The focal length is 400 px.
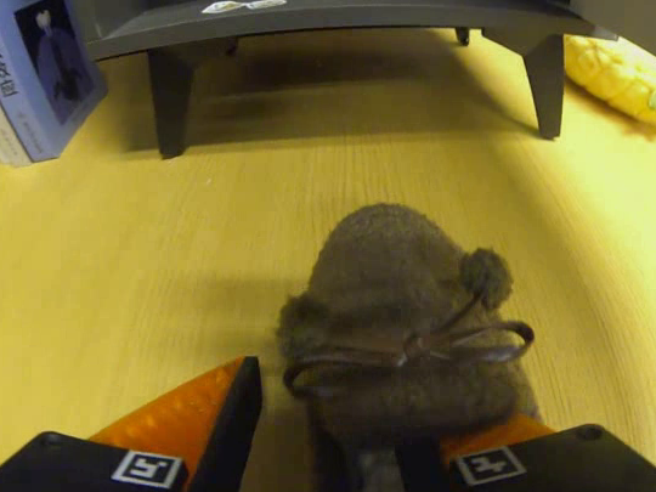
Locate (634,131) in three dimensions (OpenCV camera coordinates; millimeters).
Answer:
(301, -114, 288)

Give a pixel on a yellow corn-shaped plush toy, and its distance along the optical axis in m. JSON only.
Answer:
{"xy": [629, 83], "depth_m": 0.278}

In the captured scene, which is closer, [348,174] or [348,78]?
[348,174]

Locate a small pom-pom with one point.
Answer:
[486,275]

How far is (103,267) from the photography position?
9.38 inches

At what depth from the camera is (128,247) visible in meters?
0.249

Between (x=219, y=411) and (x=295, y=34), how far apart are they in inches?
22.11

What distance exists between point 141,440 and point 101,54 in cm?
25.9

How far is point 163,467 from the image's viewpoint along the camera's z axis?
0.072m

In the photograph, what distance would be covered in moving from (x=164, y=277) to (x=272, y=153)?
14.0cm

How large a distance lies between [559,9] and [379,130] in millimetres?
185

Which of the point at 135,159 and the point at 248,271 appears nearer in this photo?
the point at 248,271

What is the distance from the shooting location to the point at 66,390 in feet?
0.586

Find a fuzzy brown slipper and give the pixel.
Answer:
(401, 328)

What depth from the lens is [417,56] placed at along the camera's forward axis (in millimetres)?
407

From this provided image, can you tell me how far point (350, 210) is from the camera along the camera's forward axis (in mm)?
253

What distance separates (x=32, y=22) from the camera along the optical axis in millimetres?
250

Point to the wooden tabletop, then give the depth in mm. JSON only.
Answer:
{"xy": [46, 292], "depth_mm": 226}

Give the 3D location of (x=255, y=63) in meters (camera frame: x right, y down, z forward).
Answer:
(-0.089, -0.253, 0.434)

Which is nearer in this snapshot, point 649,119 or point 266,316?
point 266,316

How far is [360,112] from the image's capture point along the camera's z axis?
1.089ft
